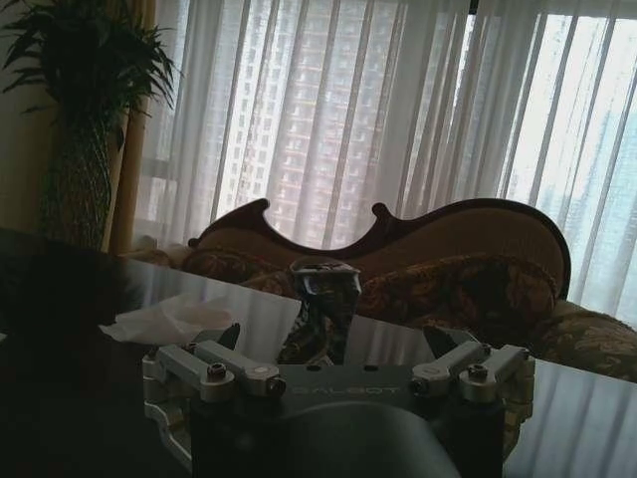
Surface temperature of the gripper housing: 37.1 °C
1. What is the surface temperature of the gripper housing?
37.1 °C
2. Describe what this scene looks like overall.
A robot gripper reaches over a dark, glossy table in a dimly lit room. A patterned vase-like object and something white and crumpled rest on the table, with an ornate wood-trimmed sofa behind it. A tall leafy plant stands to the left, and high-rise buildings show faintly through pale curtains.
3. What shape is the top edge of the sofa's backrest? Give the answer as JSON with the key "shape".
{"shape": "wavy and curved, with scrolled ends and a dip in the middle"}
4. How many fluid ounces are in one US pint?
16 fluid ounces
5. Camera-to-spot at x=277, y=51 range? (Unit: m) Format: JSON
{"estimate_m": 2.31}
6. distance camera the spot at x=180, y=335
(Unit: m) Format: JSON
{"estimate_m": 0.32}
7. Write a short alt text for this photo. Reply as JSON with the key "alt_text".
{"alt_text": "Robot gripper over a dark glossy table, with an ornate sofa and curtained windows behind"}
